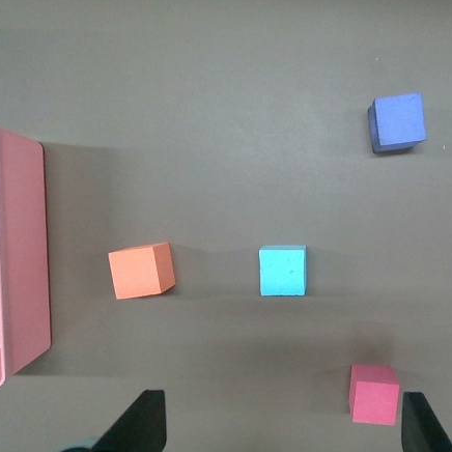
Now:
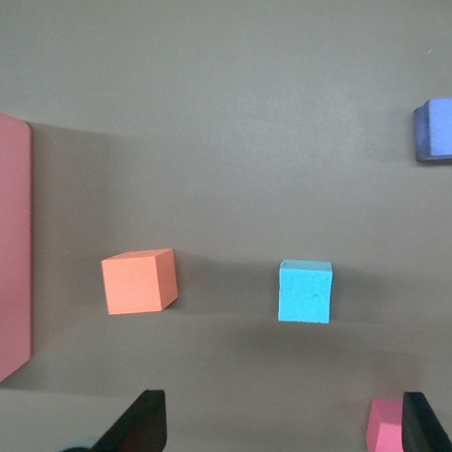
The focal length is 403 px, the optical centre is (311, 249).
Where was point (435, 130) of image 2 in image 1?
[382, 124]
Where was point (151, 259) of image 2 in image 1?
[150, 250]
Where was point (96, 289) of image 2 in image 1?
[105, 282]
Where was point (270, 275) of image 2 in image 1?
[253, 259]
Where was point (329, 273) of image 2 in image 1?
[301, 251]
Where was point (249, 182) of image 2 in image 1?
[230, 181]
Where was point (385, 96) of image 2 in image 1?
[341, 100]
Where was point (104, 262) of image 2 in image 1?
[110, 255]
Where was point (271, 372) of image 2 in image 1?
[260, 346]
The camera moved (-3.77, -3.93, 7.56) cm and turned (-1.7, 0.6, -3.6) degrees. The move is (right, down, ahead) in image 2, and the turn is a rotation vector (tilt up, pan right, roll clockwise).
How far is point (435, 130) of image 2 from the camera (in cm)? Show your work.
Same point in image 1: (382, 124)
Lens distortion: small
Corrected for the turn = (382, 124) rotated by (1.7, -0.6, 3.6) degrees = (386, 116)
Shift in x = 386 - 435 = -49 px
Pixels from centre = 386 - 311 = 75 px
Depth = (focal length · move right - pixels from centre · move ahead) / shift = (403 · (-3.77) - 75 · 7.56) / (-49) = (-1519.31 - 567) / (-49) = -2086.31 / (-49) = 42.6 cm
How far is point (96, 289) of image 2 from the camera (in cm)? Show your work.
Same point in image 1: (105, 282)
Lens distortion: small
Corrected for the turn = (105, 282) rotated by (1.7, -0.6, 3.6) degrees = (99, 257)
Shift in y = 257 - 289 = -32 px
Pixels from centre = 257 - 249 = 8 px
Depth = (focal length · move down - pixels from centre · move ahead) / shift = (403 · (-3.93) - 8 · 7.56) / (-32) = (-1583.79 - 60.48) / (-32) = -1644.27 / (-32) = 51.4 cm
